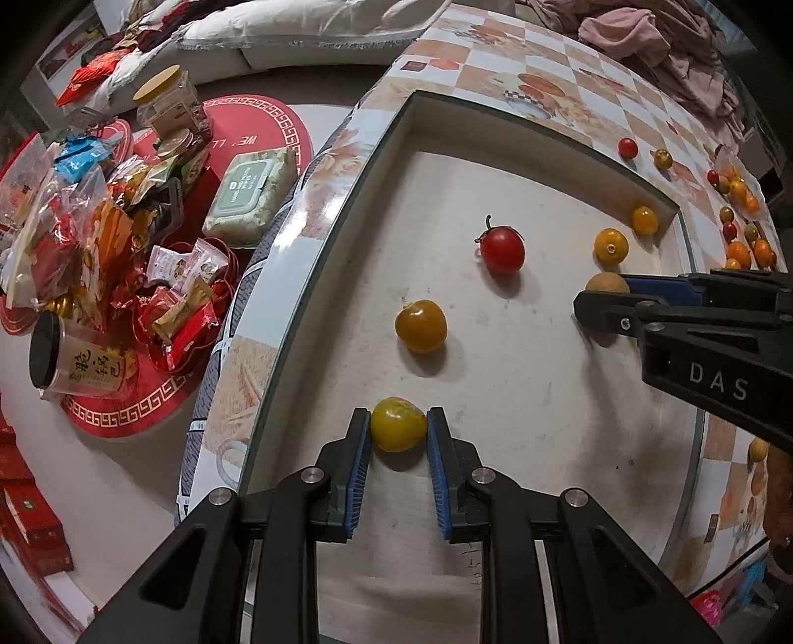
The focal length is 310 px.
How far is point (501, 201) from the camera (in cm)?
16.2
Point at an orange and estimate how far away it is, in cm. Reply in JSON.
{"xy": [609, 242], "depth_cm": 14.0}
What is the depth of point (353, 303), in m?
0.144
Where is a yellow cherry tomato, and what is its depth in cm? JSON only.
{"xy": [397, 425], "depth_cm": 11.0}
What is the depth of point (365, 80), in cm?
95.1
